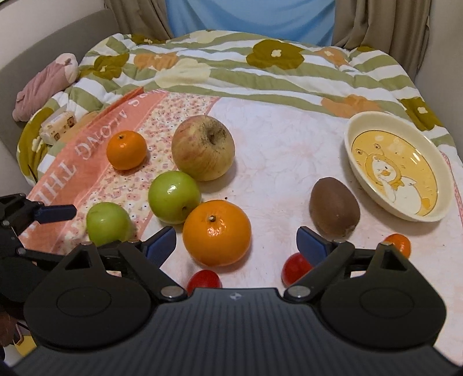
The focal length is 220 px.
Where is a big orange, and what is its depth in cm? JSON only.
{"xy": [216, 232], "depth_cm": 17.1}
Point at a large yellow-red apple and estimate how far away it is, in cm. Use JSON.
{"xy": [202, 147], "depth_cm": 21.0}
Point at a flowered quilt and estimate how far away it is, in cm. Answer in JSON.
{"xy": [260, 75], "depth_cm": 74.8}
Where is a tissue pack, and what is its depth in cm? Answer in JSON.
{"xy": [56, 127], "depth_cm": 56.7}
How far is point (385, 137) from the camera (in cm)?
28.7
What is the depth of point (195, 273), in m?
0.193
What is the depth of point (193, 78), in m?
0.767
